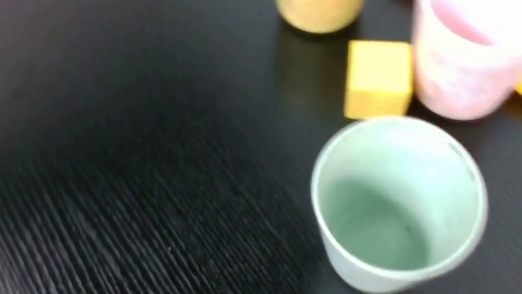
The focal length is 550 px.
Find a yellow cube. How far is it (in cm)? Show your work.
Pixel: (379, 80)
Endpoints: (346, 80), (412, 80)
Size in the image = 412 − 346 = 66 px
True size ≈ 4.2 cm
Depth = focal length × true size ÷ size in the image = 550 × 4.2 ÷ 66 = 35.0 cm
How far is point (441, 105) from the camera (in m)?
0.37
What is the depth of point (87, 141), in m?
0.39
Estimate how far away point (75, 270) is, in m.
0.35
